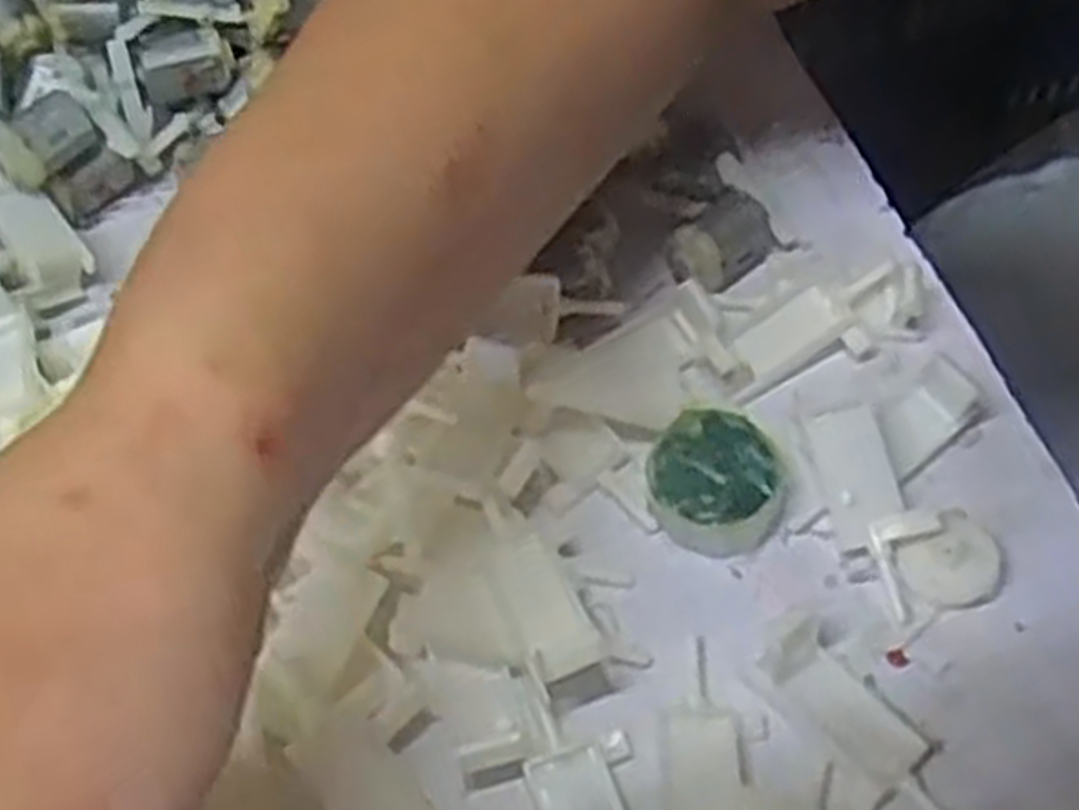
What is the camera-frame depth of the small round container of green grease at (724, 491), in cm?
34.8
